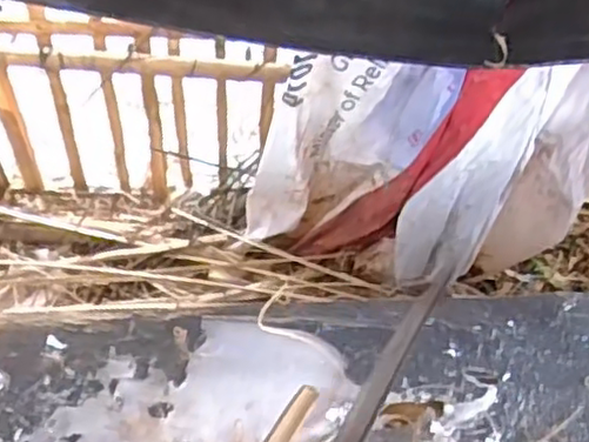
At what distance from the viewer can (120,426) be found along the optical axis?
25.52 inches

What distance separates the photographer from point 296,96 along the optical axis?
118.6cm

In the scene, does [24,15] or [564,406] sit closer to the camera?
[564,406]

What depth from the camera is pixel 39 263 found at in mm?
1521

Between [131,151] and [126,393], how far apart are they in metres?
1.008

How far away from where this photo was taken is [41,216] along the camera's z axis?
1.563 metres

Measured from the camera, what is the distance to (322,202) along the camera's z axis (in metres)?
1.412

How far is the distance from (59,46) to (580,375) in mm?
1037

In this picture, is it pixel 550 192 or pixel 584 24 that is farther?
pixel 550 192

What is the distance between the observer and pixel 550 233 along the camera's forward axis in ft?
4.312

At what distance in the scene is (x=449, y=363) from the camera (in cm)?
71.6

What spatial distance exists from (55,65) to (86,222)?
0.345 m

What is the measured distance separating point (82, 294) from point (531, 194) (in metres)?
0.848

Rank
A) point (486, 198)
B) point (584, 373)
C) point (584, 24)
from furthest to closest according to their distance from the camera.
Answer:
point (486, 198)
point (584, 24)
point (584, 373)

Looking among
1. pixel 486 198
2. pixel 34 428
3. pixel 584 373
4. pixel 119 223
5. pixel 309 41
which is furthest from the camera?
pixel 119 223

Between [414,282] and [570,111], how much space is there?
39.1 cm

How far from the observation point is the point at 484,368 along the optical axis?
0.714 metres

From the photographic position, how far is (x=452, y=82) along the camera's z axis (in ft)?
3.648

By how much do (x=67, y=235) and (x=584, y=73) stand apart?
0.995m

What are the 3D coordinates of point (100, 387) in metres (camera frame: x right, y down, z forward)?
(-0.166, 0.143, 0.671)

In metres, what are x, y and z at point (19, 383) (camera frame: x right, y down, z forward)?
(-0.236, 0.140, 0.676)

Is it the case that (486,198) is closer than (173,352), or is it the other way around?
(173,352)

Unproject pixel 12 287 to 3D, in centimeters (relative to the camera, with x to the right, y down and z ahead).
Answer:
(-53.7, 12.7, 149.7)
